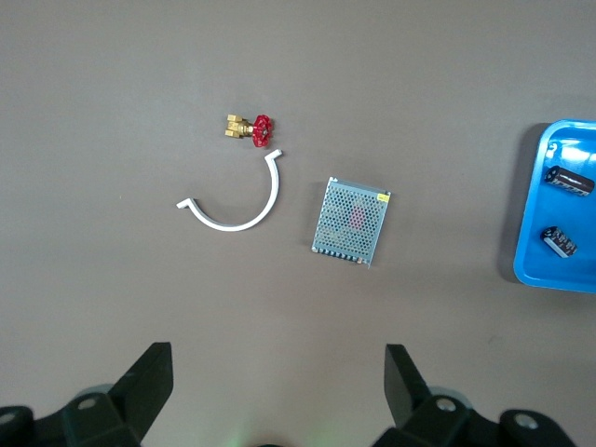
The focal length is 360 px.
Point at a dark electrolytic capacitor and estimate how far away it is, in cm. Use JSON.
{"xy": [553, 237], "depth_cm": 56.3}
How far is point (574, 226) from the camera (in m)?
0.587
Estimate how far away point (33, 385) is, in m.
0.713
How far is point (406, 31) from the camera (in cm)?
56.3
